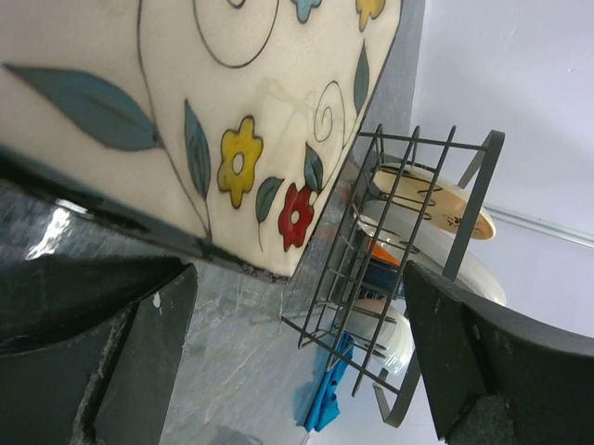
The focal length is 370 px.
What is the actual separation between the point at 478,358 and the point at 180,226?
8.8 cm

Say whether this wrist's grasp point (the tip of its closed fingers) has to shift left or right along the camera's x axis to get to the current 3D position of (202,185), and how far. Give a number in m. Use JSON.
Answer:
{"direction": "left", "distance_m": 0.030}

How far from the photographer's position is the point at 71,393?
7.0cm

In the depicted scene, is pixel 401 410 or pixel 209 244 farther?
pixel 401 410

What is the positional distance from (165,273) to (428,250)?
24.3 centimetres

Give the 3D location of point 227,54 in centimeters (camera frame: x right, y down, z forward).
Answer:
(-2.3, -5.3, 11.3)

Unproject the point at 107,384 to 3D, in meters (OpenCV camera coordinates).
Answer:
(-0.045, 0.037, 0.082)

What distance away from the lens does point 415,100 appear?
678 millimetres

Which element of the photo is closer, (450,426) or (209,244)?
(450,426)

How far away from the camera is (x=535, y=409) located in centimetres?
6.5

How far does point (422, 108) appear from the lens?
2.281ft

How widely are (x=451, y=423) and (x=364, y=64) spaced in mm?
208

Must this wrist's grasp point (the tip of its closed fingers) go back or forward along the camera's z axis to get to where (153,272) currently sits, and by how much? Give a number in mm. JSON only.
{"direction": "back", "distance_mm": 20}

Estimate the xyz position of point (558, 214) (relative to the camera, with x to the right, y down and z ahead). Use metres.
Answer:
(0.655, -0.024, 0.921)

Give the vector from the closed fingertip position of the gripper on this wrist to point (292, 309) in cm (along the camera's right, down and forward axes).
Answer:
(-0.7, 6.0, 18.8)

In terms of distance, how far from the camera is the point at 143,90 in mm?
86

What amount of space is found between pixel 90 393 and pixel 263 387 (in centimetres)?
28.3

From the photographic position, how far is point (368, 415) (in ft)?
3.224

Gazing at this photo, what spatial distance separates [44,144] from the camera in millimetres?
64

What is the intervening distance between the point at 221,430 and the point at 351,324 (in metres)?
0.253

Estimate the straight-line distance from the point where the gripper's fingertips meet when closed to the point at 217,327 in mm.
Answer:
77

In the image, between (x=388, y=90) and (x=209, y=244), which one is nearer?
(x=209, y=244)

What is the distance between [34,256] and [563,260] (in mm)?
1163

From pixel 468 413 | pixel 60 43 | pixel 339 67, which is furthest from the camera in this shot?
pixel 339 67

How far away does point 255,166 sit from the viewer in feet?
0.500

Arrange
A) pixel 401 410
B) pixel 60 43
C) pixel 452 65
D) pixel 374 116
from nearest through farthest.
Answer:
pixel 60 43 → pixel 401 410 → pixel 374 116 → pixel 452 65

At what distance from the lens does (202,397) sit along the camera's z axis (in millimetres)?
213
